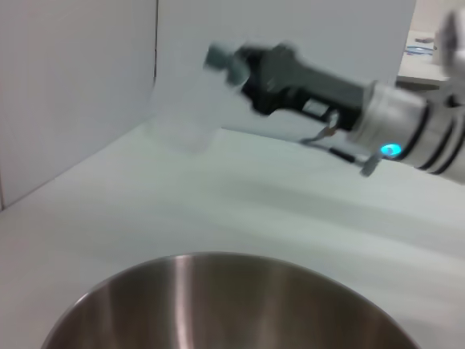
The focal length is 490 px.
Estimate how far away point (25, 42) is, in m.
0.523
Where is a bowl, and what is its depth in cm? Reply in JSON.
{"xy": [264, 314], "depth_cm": 35.8}
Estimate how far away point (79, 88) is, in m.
0.643
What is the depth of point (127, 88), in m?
0.770
